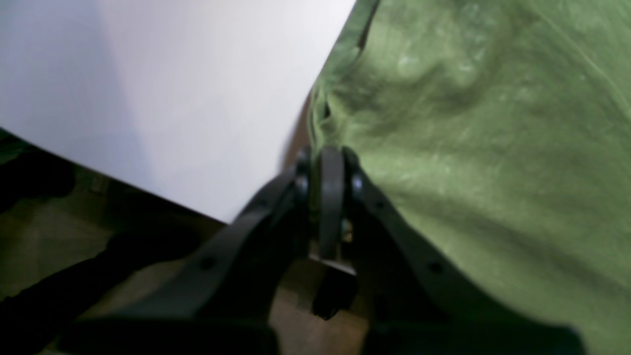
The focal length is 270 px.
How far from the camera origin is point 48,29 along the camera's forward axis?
13.8 centimetres

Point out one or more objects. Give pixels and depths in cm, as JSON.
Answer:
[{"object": "table", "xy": [173, 99], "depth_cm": 14.6}]

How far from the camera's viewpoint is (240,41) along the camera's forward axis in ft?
0.46

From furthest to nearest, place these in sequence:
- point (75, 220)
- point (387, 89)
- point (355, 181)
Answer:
point (75, 220) → point (387, 89) → point (355, 181)

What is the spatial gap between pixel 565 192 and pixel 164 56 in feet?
0.77

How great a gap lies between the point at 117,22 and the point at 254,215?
139 millimetres

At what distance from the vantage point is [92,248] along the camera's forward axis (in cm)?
81.3

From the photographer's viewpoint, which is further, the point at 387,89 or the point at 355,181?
the point at 387,89

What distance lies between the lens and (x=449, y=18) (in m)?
0.14

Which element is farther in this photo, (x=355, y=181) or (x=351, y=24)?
(x=351, y=24)

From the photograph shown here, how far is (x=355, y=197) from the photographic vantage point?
0.09 metres

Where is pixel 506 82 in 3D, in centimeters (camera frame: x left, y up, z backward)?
(-10.3, 5.5, -14.8)

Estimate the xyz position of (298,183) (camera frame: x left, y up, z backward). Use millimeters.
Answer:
(8, -1, -99)

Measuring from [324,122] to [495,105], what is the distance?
99 millimetres

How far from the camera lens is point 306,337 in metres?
0.88

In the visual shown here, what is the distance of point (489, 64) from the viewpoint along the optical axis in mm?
145

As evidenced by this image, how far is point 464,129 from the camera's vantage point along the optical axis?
147 mm

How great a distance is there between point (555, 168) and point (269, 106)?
0.544 feet
